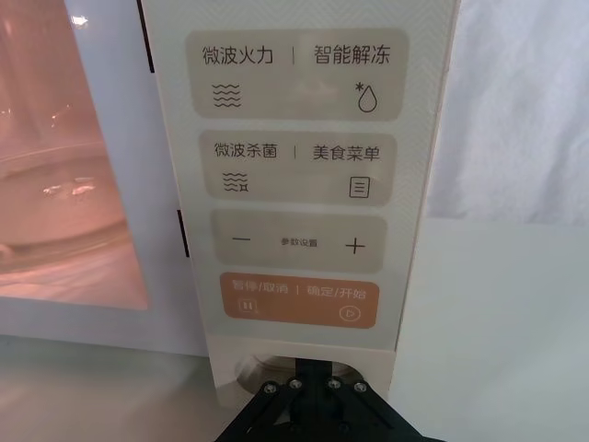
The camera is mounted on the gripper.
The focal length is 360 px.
Estimate the camera's range to point (302, 130). -> Roughly 4.1 inches.
Estimate the camera's range to point (442, 26). -> Roughly 3.4 inches.
Estimate the camera's range to point (404, 301). -> Roughly 5.2 inches.
